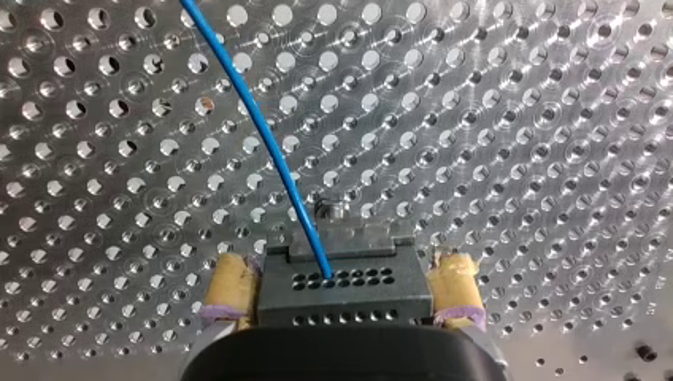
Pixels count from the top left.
(1) Please report the distance between the lens and the point at [499, 310].
a) 0.200 meters
b) 0.300 meters
Solution: b
(2) What's the range from the camera to the point at [564, 53]?
a) 0.229 meters
b) 0.120 meters
c) 0.437 meters
d) 0.835 meters
Solution: a
(3) Need to know if the point at [75, 24] is further from the camera than the point at [481, 119].
a) Yes
b) No
Solution: b
(4) How far back from the lens is the point at [451, 170]?
a) 1.137 meters
b) 0.253 meters
c) 0.536 meters
Solution: b
(5) I need the actual distance from the point at [162, 318] to the point at [564, 53], not the on-screen one.
a) 0.179 meters
b) 0.259 meters
c) 0.124 meters
d) 0.375 meters
Solution: b
